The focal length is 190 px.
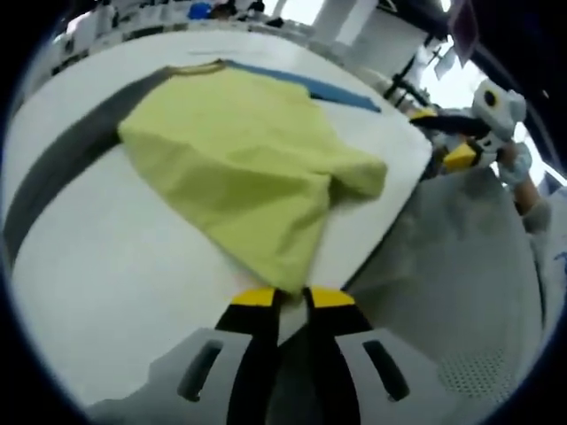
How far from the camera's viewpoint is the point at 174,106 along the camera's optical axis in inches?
6.85

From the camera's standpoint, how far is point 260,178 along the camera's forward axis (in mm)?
125

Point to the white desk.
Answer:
(106, 266)

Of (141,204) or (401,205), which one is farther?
(401,205)

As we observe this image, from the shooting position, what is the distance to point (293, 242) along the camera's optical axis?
0.399ft

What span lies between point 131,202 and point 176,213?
0.044 m

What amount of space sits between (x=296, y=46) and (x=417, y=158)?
899mm

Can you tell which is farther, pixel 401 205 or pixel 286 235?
pixel 401 205

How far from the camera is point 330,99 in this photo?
1.160 ft

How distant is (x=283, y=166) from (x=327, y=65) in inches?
30.64

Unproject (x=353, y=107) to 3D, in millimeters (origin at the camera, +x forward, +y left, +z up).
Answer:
(394, -153, 243)

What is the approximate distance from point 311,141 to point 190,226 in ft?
0.516

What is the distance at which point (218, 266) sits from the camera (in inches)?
4.61

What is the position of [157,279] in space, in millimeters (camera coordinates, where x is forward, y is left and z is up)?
(95, 88, -47)

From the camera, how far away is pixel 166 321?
0.272ft

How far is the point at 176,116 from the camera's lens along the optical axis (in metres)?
0.164

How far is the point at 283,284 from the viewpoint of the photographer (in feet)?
0.350

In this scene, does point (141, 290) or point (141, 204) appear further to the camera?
point (141, 204)
